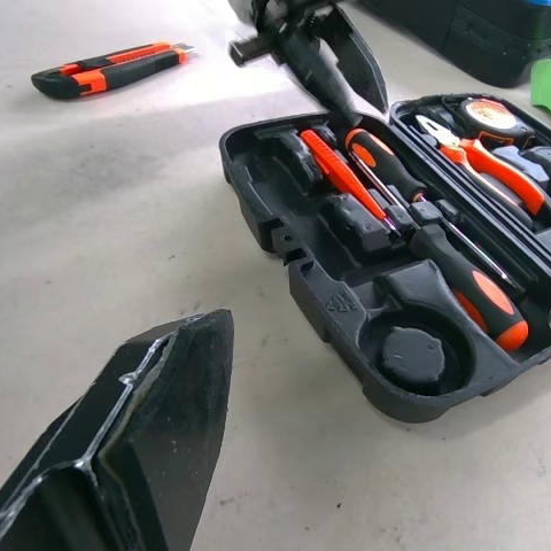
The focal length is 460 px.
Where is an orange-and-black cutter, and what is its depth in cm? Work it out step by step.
Location: (109, 68)
Edges: (38, 90), (190, 52)
Span in the image = sqrt((190 - 38)^2 + (90 - 52)^2) = 157 px
Actual span: about 13.8 cm
Depth = focal length * actual span / span in the image = 460 * 13.8 / 157 = 40.4 cm
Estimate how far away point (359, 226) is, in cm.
27.5
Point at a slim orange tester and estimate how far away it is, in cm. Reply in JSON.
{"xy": [335, 170], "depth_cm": 31.2}
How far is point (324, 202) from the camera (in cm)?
29.6
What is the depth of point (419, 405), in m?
0.202
